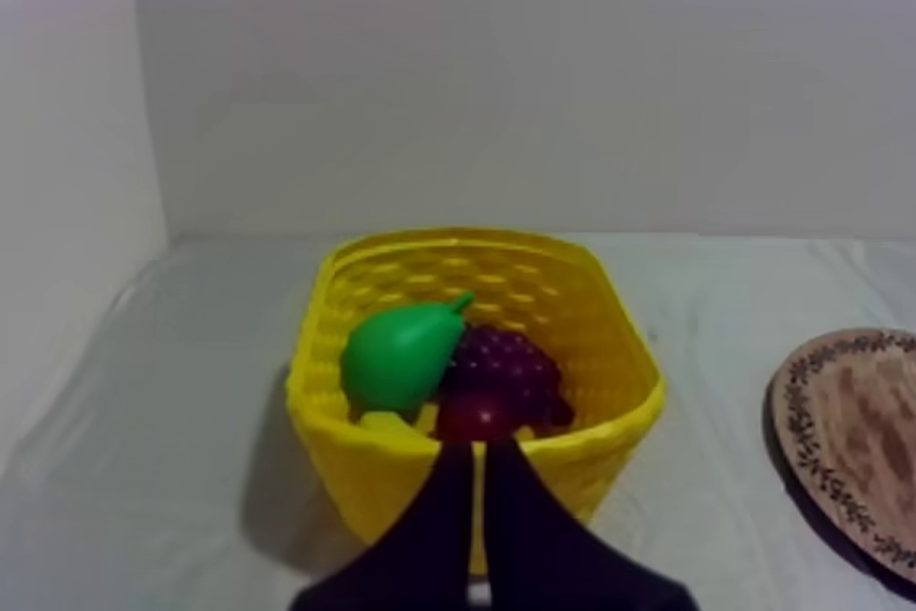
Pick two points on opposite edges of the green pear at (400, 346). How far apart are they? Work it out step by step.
Actual size ≈ 6.3 cm
Edge pixels: (354, 327), (447, 365)
Size in the image = √((447 - 354)² + (365 - 327)²) = 100 px
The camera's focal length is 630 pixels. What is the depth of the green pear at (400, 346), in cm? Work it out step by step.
Depth = focal length × actual size / size in the image = 630 × 6.3 / 100 = 39.7 cm
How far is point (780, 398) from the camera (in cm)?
40.9
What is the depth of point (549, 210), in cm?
66.9
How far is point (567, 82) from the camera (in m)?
0.60
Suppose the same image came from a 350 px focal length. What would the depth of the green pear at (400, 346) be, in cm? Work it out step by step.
Depth = focal length × actual size / size in the image = 350 × 6.3 / 100 = 22.1 cm
